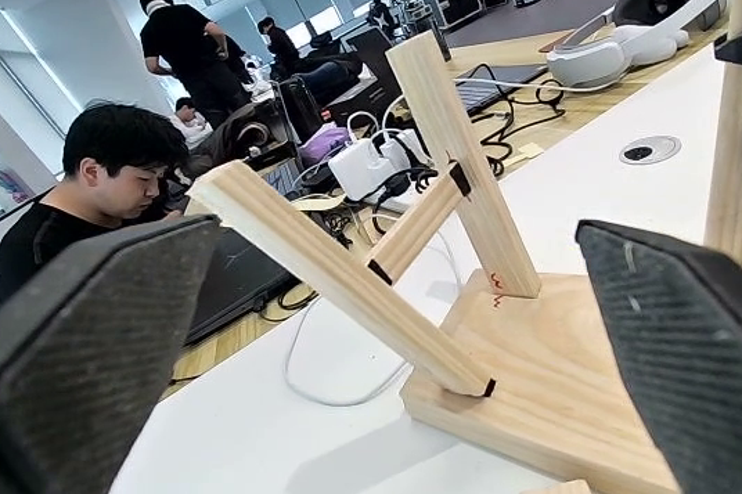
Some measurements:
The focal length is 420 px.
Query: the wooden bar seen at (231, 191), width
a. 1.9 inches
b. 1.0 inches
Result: b
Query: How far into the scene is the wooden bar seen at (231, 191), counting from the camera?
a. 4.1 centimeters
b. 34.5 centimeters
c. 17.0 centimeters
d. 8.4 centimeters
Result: c
